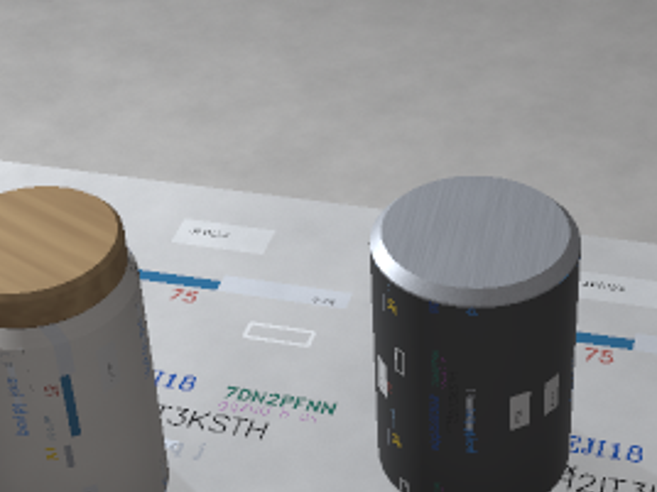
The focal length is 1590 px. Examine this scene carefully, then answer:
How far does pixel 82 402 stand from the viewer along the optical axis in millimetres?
546

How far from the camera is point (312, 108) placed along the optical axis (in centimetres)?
201.1

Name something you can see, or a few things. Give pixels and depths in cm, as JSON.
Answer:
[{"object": "can", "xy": [474, 343], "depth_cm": 54.1}, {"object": "jar", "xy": [52, 365], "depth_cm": 53.3}]

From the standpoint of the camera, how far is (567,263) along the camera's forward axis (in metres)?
0.543

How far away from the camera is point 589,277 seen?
27.87 inches
